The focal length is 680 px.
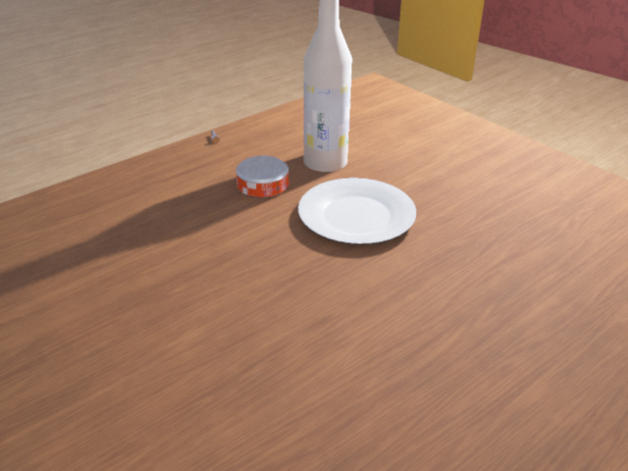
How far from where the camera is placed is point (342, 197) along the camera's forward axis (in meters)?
1.08

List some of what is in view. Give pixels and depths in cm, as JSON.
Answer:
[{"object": "plate", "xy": [357, 210], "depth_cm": 105.4}, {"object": "can", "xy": [262, 177], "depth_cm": 107.3}]

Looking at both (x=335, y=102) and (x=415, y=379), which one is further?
(x=335, y=102)

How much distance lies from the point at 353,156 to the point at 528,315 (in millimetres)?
459

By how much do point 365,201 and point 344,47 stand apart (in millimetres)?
242

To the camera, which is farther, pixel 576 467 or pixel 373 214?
pixel 373 214

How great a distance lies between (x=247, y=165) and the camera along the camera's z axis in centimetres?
110.2

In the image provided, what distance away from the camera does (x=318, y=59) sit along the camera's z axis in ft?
3.44

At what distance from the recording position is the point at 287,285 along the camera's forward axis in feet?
3.00

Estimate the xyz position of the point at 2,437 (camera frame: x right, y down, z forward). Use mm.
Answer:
(-324, 210, 708)

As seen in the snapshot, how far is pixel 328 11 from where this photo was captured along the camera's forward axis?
1.02 m

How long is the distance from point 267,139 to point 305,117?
147 mm

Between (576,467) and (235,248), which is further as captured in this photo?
(235,248)

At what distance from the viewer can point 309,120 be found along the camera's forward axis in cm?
111.5

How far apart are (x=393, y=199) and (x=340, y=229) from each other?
0.371 ft

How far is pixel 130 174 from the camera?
3.754ft

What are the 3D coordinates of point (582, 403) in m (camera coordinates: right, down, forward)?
(0.297, 0.186, 0.752)

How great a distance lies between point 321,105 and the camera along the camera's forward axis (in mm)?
1087
